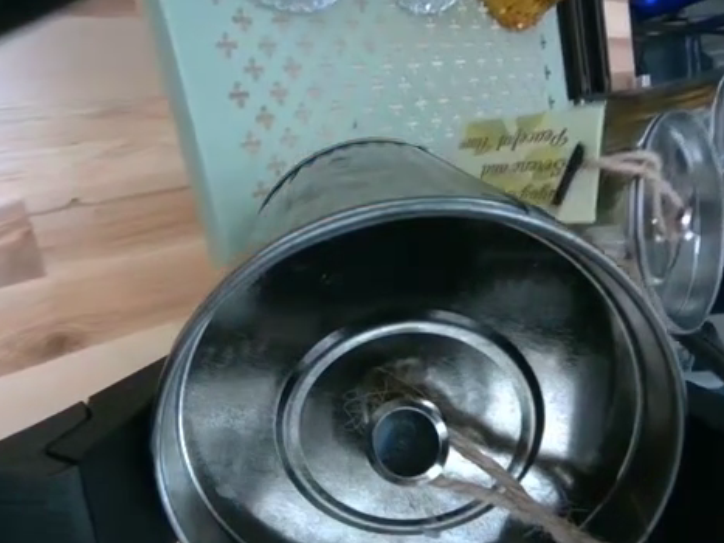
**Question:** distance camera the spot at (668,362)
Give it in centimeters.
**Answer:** about 7.2 cm

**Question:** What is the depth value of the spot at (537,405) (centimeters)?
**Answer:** about 8.3 cm

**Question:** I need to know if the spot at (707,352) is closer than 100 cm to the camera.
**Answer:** yes

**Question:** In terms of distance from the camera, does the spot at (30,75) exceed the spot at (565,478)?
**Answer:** yes

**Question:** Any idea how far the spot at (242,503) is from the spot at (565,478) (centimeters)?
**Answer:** about 5.4 cm

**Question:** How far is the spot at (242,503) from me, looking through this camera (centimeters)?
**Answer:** about 8.3 cm

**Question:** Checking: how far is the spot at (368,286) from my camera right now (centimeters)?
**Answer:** about 7.6 cm

